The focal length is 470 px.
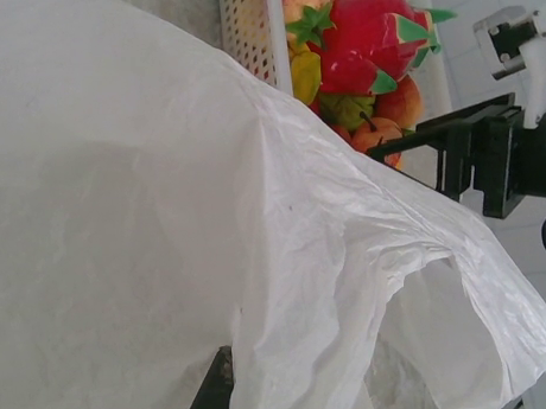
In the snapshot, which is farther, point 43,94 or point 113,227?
point 113,227

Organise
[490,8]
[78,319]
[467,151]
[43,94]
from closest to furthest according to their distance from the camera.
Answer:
1. [43,94]
2. [78,319]
3. [467,151]
4. [490,8]

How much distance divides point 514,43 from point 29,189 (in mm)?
309

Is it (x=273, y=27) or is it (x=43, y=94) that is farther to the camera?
(x=273, y=27)

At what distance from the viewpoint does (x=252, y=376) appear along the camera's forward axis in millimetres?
77

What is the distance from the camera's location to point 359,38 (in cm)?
37.9

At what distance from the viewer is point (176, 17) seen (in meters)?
0.406

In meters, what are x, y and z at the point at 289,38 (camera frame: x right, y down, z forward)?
(0.012, -0.127, 0.360)

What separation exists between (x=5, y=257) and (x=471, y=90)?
2.334 ft

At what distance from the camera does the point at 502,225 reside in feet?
2.437

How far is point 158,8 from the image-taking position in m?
0.394

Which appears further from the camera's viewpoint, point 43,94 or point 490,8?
point 490,8

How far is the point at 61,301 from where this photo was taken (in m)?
0.268

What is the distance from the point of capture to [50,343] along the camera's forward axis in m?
0.262

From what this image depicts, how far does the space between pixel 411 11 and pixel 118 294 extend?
330mm

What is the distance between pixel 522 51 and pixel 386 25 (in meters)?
0.111

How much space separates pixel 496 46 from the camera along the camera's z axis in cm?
30.9

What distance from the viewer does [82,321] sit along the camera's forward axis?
27.1cm

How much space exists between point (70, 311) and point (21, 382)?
0.046 m

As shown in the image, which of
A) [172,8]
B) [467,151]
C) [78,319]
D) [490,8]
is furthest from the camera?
[490,8]

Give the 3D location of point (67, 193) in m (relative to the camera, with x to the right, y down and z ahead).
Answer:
(-0.121, -0.006, 0.265)

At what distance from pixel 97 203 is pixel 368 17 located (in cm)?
25.9

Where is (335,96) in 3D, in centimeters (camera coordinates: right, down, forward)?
(6.0, -10.5, 46.2)
